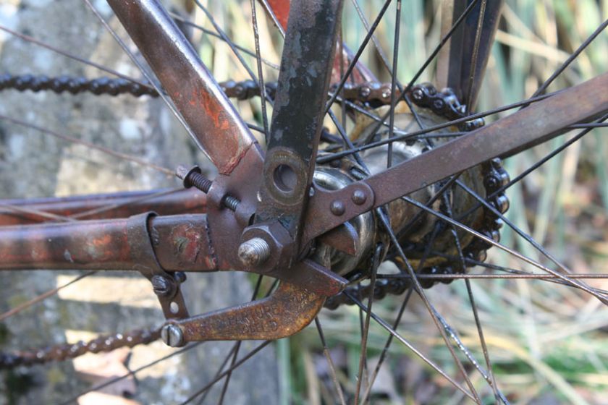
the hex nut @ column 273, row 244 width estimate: 17 millimeters
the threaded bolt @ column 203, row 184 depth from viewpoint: 442 millimeters
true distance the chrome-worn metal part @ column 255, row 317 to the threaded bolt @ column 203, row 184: 52 millimeters
